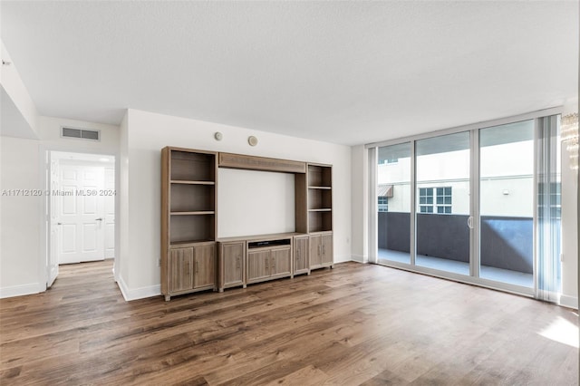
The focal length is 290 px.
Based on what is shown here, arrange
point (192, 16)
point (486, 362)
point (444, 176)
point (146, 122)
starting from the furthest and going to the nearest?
point (444, 176), point (146, 122), point (486, 362), point (192, 16)

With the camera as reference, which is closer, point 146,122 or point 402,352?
point 402,352

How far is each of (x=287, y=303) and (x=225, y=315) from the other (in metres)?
0.80

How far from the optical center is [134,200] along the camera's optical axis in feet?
12.6

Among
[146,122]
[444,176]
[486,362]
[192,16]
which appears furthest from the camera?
[444,176]

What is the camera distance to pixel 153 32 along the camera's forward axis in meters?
2.12

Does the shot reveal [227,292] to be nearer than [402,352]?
No

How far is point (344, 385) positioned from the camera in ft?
6.72

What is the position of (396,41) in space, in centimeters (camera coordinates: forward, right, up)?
(222, 81, 116)

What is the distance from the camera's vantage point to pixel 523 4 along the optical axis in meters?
1.79

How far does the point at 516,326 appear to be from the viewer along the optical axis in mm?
3006

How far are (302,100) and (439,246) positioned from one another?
3.64 metres

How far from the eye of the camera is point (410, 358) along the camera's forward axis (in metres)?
2.40

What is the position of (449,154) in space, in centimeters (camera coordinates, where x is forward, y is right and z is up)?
(495, 271, 66)

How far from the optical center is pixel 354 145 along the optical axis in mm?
6344

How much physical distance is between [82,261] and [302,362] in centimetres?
606

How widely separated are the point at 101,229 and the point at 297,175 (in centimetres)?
465

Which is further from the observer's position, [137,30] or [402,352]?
[402,352]

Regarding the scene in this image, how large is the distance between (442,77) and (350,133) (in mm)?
2445

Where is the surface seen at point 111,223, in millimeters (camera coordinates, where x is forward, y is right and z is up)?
(6719, -4116, -702)

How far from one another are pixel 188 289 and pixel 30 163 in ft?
9.38

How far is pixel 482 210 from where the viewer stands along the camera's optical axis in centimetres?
451

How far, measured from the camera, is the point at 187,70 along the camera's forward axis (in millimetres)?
2746
